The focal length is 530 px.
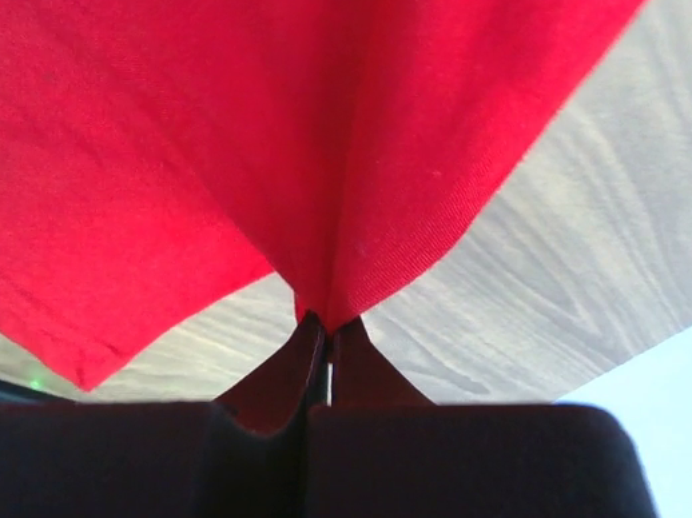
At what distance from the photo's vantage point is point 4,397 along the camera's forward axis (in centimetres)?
23.2

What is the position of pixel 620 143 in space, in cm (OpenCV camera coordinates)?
(10.8, -4.6, 20.2)

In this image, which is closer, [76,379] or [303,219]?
[303,219]

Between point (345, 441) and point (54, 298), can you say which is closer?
point (345, 441)

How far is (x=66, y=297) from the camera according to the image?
0.191m

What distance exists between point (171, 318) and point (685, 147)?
22.1cm

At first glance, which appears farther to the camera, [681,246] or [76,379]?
[681,246]

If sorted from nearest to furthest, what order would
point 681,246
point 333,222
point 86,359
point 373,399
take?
point 373,399
point 333,222
point 86,359
point 681,246

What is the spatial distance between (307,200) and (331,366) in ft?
0.254

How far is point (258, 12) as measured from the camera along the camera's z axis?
0.132 meters

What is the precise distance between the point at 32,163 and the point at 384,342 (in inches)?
6.84

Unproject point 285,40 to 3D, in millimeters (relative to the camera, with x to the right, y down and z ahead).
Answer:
(-16, -59, 138)

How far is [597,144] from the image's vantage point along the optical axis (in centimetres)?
20.0

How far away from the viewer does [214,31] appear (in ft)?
0.437

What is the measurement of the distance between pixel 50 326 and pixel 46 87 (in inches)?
3.97

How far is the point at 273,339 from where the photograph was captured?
9.65 inches

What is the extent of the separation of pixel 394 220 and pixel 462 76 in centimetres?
4.5

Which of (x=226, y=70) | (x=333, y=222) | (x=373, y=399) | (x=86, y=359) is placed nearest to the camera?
(x=373, y=399)

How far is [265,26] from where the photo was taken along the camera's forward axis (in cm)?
13.5

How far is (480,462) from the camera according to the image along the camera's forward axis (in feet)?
0.103

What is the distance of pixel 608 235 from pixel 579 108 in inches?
3.20

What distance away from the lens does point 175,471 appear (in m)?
0.032

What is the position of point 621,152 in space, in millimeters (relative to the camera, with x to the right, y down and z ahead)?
(111, -43, 206)
